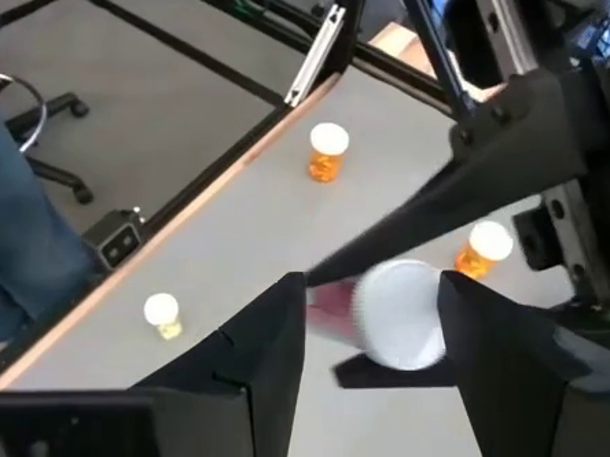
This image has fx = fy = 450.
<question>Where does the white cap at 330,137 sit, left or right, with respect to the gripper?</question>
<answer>left</answer>
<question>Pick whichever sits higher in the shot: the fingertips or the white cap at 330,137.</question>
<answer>the white cap at 330,137</answer>
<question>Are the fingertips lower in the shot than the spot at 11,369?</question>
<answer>no</answer>
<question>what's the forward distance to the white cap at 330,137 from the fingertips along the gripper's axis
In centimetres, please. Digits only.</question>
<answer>44.2</answer>
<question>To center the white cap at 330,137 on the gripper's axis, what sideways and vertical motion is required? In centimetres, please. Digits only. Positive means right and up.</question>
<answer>(-2.1, -4.2)</answer>
